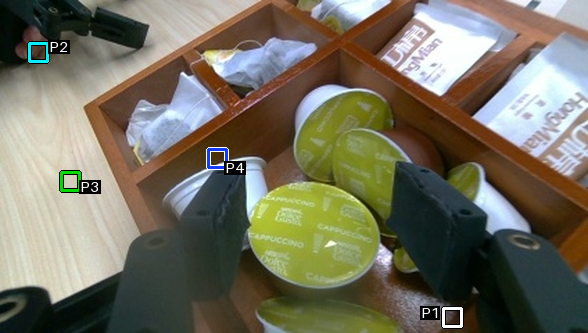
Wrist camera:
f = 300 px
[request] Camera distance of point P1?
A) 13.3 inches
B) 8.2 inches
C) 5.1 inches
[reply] C
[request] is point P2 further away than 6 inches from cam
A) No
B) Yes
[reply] B
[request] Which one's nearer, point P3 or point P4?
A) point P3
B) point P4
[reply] B
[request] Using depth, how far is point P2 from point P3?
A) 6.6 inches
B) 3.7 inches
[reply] A
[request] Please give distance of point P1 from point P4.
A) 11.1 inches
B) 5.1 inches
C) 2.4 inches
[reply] B
